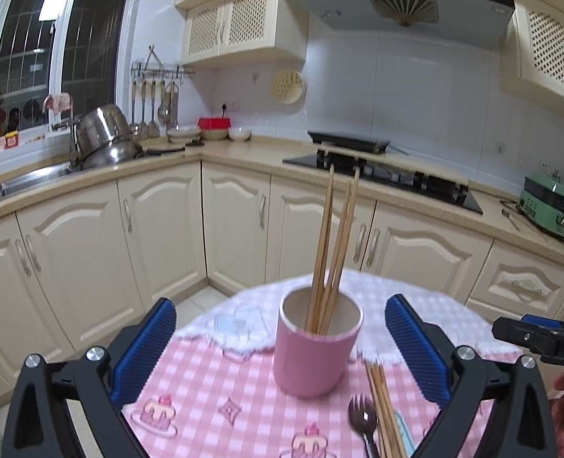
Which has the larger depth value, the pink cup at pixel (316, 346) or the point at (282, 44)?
The point at (282, 44).

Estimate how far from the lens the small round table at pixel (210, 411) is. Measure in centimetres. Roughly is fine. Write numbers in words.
Twenty-two centimetres.

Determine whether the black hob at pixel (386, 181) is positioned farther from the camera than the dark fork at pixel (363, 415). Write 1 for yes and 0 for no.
1

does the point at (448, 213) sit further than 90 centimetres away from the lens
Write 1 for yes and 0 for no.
0

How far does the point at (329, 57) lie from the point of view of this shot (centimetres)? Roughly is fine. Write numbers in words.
One hundred nineteen centimetres.

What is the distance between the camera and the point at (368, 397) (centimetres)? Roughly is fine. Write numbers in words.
Twenty-four centimetres.

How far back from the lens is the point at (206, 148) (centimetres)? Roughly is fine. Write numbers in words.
One hundred twenty-seven centimetres.

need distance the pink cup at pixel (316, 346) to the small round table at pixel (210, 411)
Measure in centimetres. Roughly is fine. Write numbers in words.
Fourteen centimetres.

